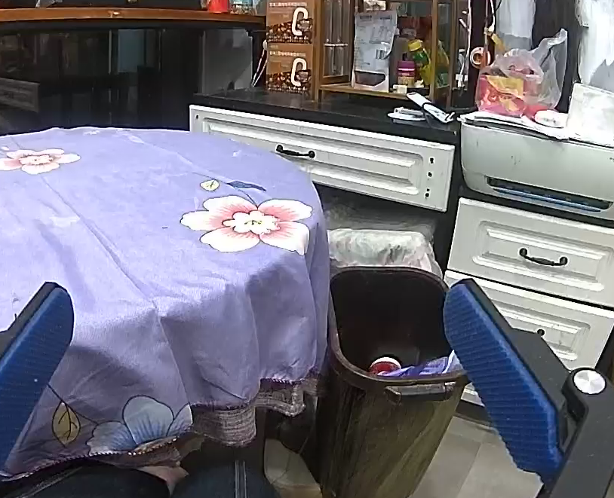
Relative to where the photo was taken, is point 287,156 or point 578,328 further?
point 287,156

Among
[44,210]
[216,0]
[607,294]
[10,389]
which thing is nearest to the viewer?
[10,389]

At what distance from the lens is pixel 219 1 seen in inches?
50.67

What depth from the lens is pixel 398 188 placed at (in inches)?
40.87

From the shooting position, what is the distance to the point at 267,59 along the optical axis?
4.635ft

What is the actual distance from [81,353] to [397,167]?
32.88 inches

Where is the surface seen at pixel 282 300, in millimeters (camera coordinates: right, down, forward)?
(-23, 51, 458)

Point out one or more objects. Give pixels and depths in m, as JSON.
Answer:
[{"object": "white drawer cabinet", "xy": [543, 259], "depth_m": 0.914}, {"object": "printer", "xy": [551, 170], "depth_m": 0.813}, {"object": "dark wooden trash bin", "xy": [377, 425], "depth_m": 0.583}]

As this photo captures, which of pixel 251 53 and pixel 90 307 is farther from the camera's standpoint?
pixel 251 53

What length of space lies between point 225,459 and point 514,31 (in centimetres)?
123.2

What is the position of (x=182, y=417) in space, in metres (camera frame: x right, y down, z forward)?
(-0.105, 0.154, 0.383)

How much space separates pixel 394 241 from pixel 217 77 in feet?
3.654

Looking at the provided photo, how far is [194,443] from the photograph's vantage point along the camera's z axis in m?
0.440

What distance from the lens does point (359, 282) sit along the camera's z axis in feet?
2.638

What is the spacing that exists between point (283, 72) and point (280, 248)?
1070 millimetres

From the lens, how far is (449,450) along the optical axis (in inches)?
42.00

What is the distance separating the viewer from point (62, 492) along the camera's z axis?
34.6cm

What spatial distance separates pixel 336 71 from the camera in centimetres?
129.4
